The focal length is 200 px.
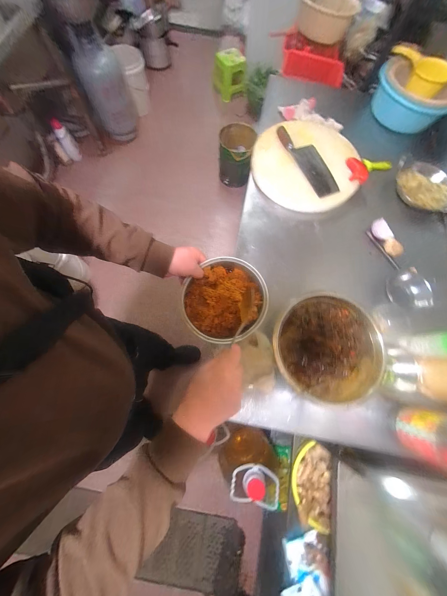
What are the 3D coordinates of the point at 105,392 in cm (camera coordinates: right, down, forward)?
(-19.7, 15.8, 33.7)

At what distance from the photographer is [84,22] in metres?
1.250

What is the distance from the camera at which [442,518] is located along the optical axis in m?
0.540

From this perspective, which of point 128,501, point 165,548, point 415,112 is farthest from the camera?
point 165,548

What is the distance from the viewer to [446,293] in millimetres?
795

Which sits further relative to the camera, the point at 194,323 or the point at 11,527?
the point at 194,323

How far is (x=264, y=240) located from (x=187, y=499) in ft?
4.704

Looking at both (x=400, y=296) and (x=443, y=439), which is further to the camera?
(x=400, y=296)

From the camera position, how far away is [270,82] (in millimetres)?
1063

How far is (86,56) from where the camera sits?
1.402 metres

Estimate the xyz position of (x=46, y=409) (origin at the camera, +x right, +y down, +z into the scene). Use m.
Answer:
(-0.205, 0.129, 0.233)

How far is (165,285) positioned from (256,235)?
0.932 metres

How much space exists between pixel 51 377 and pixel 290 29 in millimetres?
1904

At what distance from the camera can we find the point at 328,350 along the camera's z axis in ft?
1.684

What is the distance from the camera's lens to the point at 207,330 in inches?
20.44

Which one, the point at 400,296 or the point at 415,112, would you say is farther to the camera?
the point at 415,112

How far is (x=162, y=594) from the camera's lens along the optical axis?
1.134m

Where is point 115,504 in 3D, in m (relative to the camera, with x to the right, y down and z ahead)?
(-0.133, 0.256, 0.250)

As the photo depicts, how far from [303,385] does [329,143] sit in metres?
0.976

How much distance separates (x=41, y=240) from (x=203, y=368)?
360 millimetres

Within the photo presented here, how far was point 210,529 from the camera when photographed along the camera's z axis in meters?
1.101

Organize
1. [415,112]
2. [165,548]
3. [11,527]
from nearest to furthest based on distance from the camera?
[11,527]
[415,112]
[165,548]

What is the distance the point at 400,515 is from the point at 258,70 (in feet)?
9.584
